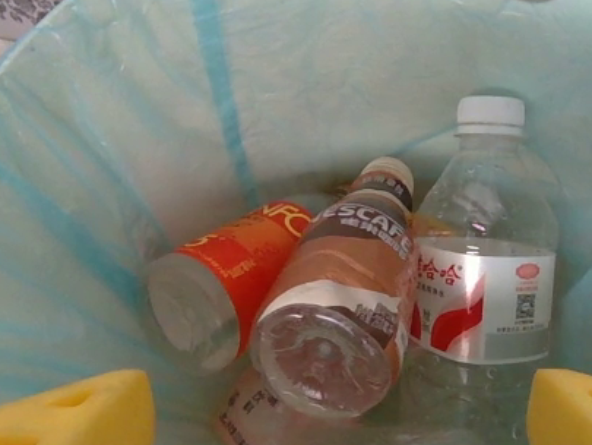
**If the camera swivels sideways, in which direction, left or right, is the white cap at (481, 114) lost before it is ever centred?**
left

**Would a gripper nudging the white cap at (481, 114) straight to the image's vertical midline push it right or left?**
left

